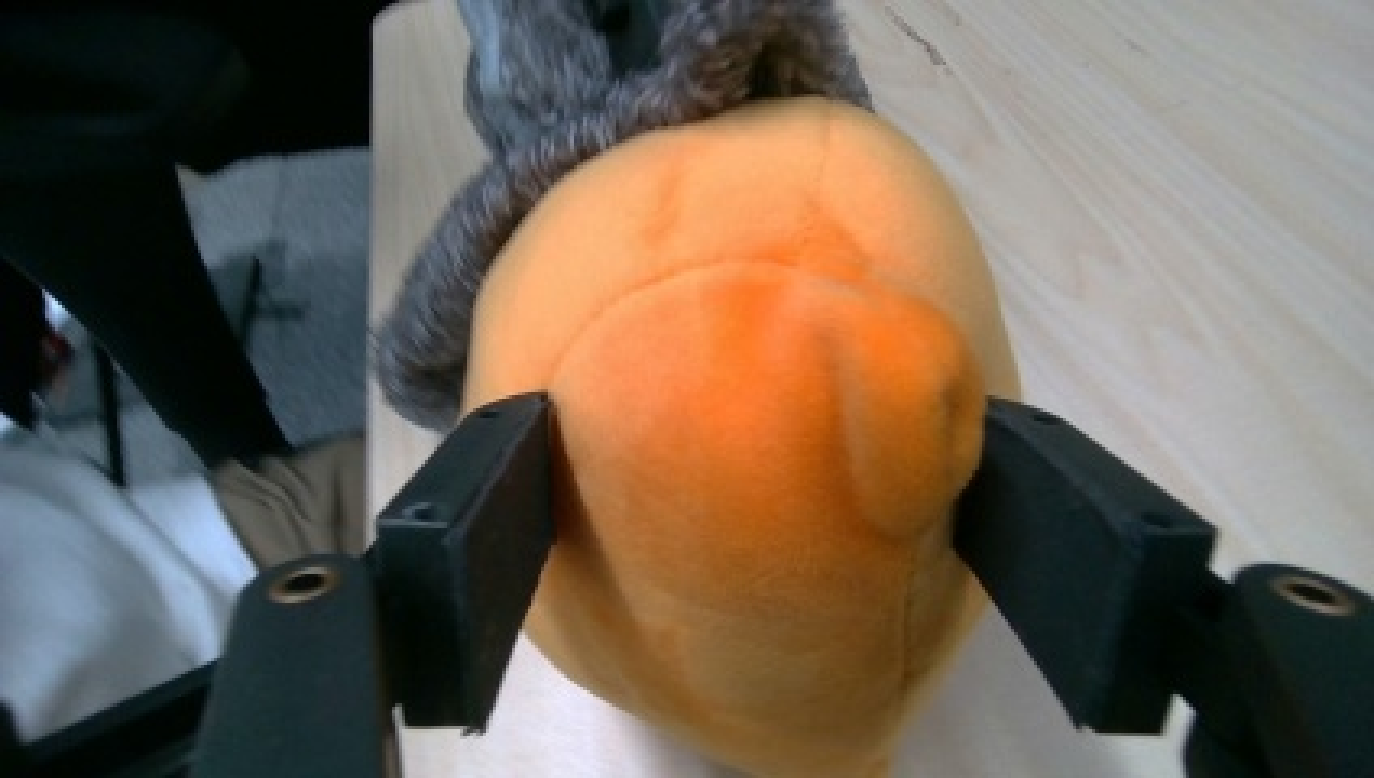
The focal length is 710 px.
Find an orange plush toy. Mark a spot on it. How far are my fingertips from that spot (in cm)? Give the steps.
Where the fingertips would meet: pixel (742, 430), depth: about 11.2 cm
Orange plush toy: pixel (737, 299), depth: about 8.2 cm
Ahead = object depth - fingertip depth = 8.2 - 11.2 = -3.0 cm
Right of the fingertips: about -0.3 cm
Down from the fingertips: about -1.7 cm
Total distance = sqrt(ahead^2 + right^2 + down^2) = sqrt((-3.0)^2 + (-0.3)^2 + (-1.7)^2) = 3.5 cm
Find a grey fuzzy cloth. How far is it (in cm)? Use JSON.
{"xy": [746, 50], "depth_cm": 10.2}
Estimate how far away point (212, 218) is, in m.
1.437
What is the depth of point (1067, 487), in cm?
7.4
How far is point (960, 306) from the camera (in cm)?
9.8
